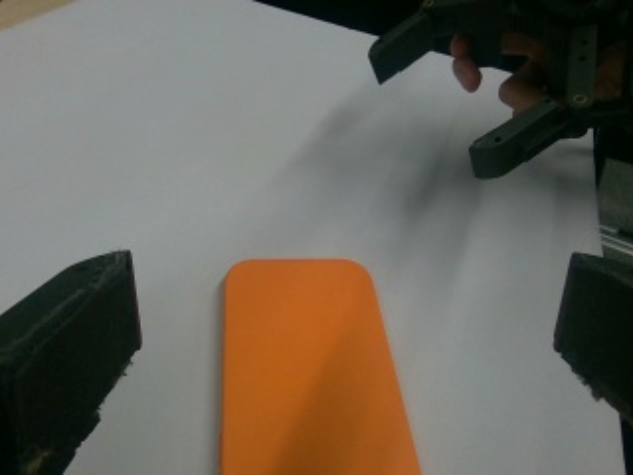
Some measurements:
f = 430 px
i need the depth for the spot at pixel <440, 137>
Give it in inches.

13

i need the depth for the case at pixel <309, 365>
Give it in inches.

7

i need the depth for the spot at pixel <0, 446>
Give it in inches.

2

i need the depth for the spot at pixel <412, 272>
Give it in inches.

10

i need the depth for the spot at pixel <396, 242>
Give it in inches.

10

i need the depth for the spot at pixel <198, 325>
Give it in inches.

8

